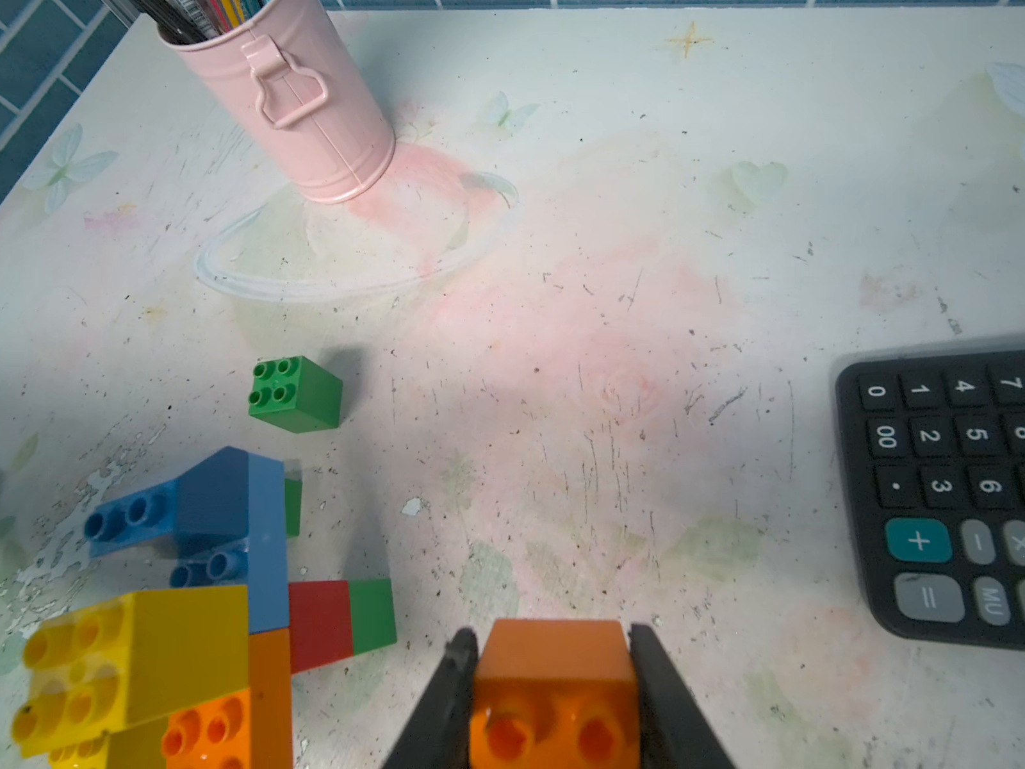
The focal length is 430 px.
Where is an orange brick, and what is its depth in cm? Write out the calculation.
Location: (555, 692)
Edge pixels: (473, 694), (639, 694)
Span in the image = 639 - 473 = 166 px
True span ≈ 2.8 cm
Depth = focal length × true span / span in the image = 430 × 2.8 / 166 = 7.3 cm
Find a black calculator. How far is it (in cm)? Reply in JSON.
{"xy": [1000, 492], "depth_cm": 19.0}
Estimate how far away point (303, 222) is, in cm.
35.9
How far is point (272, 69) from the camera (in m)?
0.263
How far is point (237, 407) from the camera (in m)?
0.311
